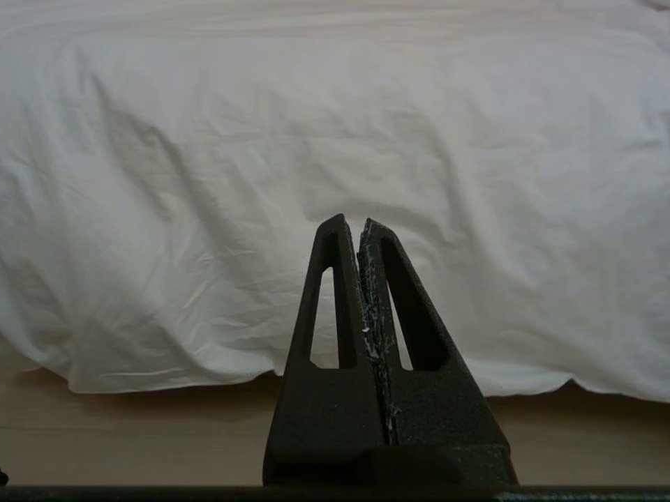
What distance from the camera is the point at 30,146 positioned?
54.1 centimetres

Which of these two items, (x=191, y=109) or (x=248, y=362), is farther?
(x=248, y=362)

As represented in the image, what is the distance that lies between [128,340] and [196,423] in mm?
294

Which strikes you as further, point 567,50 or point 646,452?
point 646,452

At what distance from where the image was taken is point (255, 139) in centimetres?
52.0

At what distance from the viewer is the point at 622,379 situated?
2.000 ft

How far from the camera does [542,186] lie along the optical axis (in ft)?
1.709

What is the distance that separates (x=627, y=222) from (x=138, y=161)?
582 millimetres

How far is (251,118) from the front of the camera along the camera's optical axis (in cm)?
52.2

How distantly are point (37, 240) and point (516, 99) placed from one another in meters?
0.611

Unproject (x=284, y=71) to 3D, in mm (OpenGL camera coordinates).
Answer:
(-60, 215, -538)

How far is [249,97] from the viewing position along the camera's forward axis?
526 mm

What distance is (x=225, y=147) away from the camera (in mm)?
521

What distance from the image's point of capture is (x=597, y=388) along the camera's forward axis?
63.5 centimetres

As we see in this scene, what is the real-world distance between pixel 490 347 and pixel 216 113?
1.459ft

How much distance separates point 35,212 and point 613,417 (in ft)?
3.251

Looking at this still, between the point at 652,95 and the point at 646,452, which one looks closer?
the point at 652,95

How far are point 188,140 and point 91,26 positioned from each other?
262mm

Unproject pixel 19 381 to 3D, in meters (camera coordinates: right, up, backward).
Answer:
(-0.622, -0.256, -0.868)

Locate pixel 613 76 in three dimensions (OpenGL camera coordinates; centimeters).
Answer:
(33.6, 21.2, -54.7)

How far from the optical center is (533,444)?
793 mm
